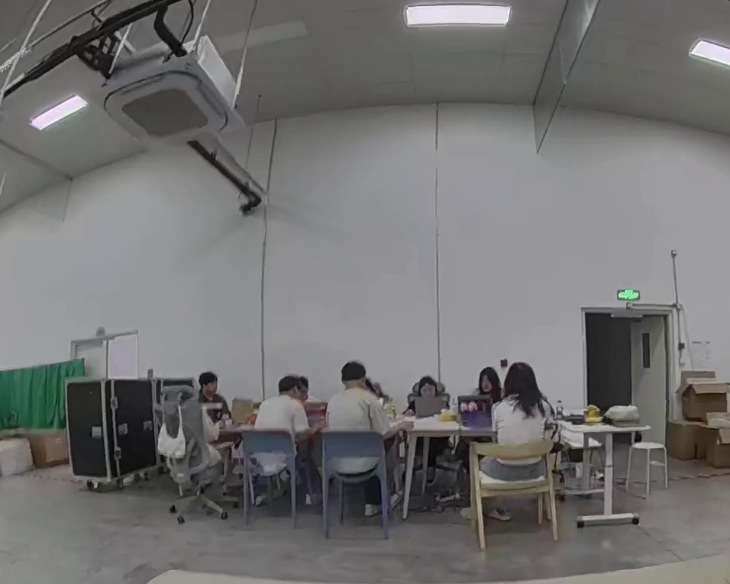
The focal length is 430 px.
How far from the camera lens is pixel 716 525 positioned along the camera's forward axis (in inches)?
79.46

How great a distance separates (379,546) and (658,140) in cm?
718.9

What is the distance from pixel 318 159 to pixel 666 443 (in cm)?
683.4

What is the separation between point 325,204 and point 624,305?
461.2 centimetres

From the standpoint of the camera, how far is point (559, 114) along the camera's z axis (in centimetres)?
624.5

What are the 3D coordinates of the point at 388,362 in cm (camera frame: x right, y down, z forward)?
(31.2, 96.7, 591.0)

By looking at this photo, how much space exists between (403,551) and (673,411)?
16.521ft

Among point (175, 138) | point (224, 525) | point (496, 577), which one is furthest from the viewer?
point (175, 138)

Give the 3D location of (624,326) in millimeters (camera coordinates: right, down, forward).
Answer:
(4162, 402, 6182)

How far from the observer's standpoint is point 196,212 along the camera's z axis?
6948 mm

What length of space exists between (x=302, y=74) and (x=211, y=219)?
101.77 inches

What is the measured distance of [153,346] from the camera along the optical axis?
6.642 metres

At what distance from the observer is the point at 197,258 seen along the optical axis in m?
6.773

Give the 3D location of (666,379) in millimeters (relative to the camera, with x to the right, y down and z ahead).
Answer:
(4436, 1127, 5270)

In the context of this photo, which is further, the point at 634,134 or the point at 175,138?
the point at 634,134

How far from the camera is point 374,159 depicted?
656.8cm

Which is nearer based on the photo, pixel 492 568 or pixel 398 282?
pixel 492 568

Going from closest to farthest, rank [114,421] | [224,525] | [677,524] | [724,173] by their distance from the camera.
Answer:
1. [677,524]
2. [224,525]
3. [114,421]
4. [724,173]

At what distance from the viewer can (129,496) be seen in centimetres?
413.0

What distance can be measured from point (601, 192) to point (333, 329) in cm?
445.5

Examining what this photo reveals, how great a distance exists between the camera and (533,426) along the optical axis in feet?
8.089

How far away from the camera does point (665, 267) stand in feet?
17.990
